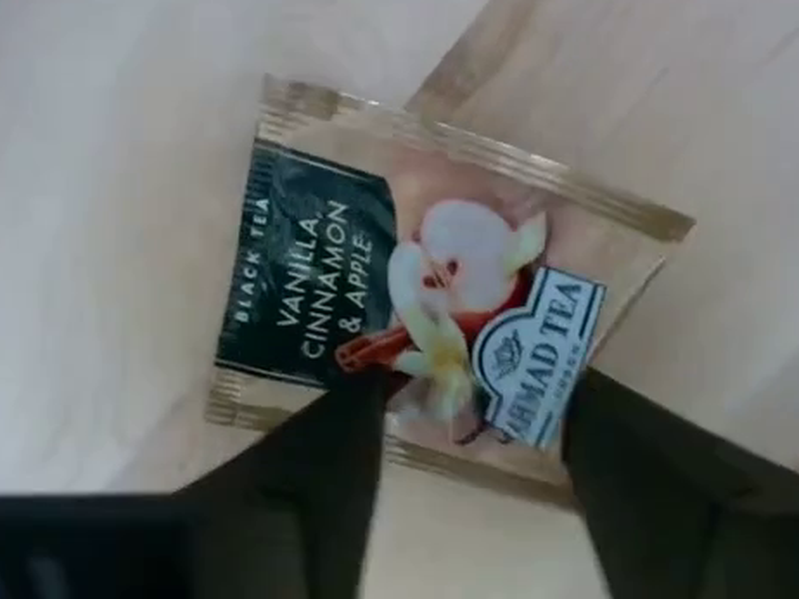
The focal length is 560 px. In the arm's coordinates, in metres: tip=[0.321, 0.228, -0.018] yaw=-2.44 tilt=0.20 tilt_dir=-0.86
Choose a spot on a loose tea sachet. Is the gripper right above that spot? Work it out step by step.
Loose tea sachet: at (438, 288)
Going straight down, the gripper lands at: (475, 390)
Gap right in the picture ~ -0.008 m
Gap up in the picture ~ 0.023 m
Picture right, in the arm's axes = (cos(yaw), sin(yaw)) = (cos(-2.44), sin(-2.44)) = (-0.764, -0.645)
Picture up, in the arm's axes = (-sin(yaw), cos(yaw)) = (0.645, -0.764)
Move = gap right * picture right + gap up * picture up = -0.008 * (-0.764, -0.645) + 0.023 * (0.645, -0.764) = (0.021, -0.012) m
Goal = tip + move = (0.321, 0.228) + (0.021, -0.012) = (0.342, 0.216) m
Distance to move = sqrt(0.021**2 + (-0.012)**2) = 0.024 m
Lined up (within 0.02 m)? 0.024 >= 0.02, so no
